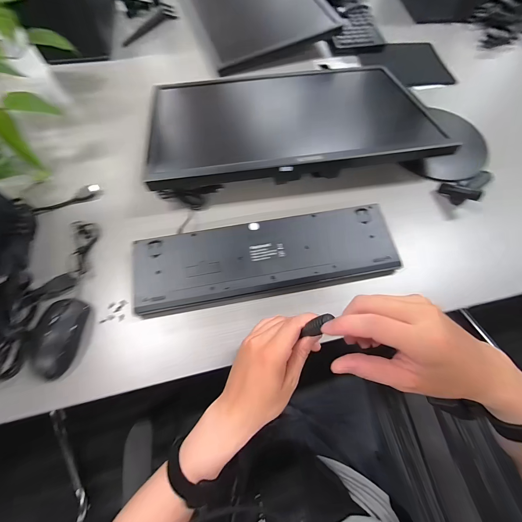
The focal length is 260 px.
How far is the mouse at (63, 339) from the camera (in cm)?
37.5
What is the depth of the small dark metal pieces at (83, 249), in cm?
43.7
